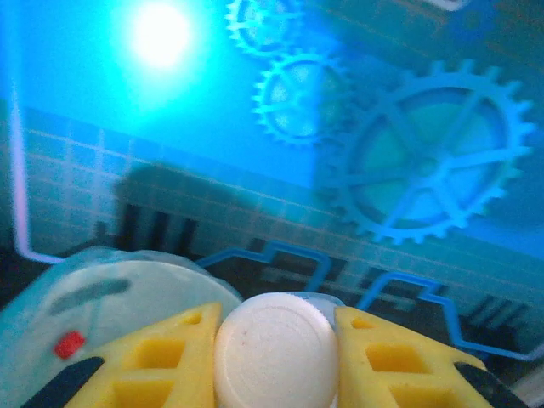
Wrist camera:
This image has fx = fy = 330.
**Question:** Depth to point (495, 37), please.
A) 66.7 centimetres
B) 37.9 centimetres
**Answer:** B) 37.9 centimetres

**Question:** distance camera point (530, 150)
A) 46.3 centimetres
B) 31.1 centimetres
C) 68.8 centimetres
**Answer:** A) 46.3 centimetres

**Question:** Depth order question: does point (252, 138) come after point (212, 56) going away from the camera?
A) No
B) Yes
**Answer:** B) Yes

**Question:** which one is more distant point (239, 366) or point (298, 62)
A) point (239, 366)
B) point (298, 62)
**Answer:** B) point (298, 62)

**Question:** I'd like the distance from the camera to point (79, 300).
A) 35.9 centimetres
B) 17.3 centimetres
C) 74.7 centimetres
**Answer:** A) 35.9 centimetres

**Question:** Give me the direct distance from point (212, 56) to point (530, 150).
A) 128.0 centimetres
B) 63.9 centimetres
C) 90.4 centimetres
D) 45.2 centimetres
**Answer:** D) 45.2 centimetres

